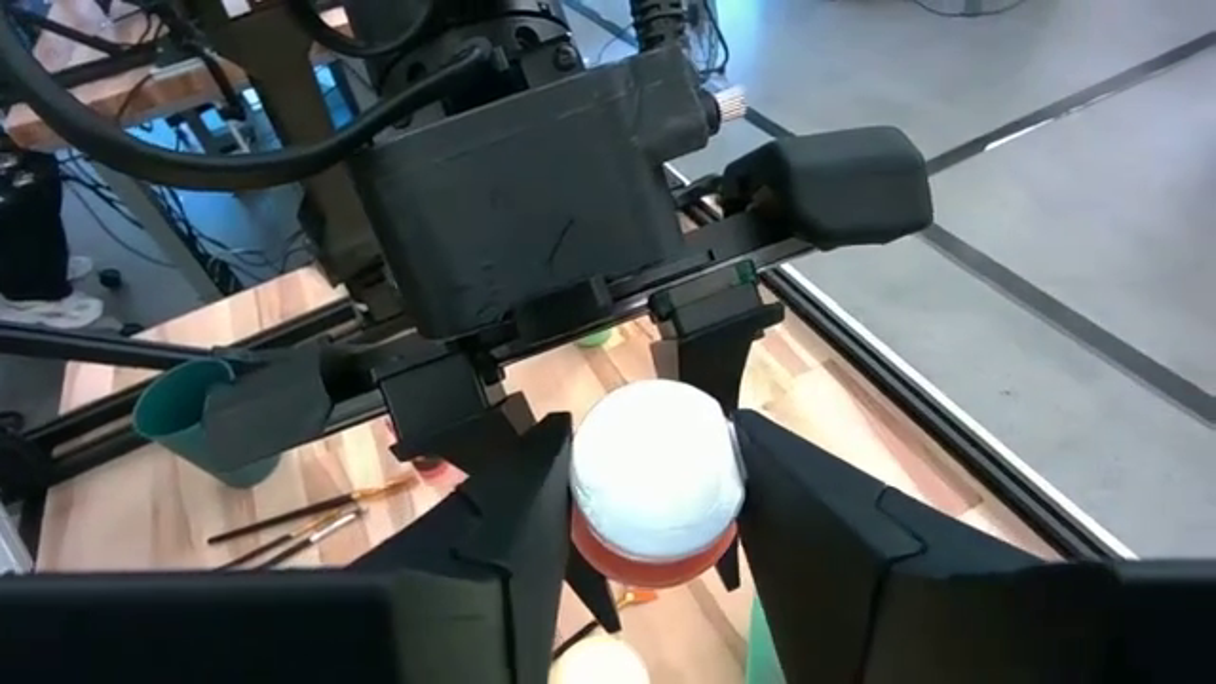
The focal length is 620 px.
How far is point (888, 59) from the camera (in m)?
2.74
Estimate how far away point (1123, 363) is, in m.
1.53
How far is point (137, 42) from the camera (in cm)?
137.9
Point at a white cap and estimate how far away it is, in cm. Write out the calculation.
Pixel: (656, 477)
Edge pixels: (657, 380), (657, 561)
Size in pixels = 561 - 380 = 181 px
True size: about 2.7 cm
Distance = focal length * true size / size in pixels = 620 * 2.7 / 181 = 9.2 cm
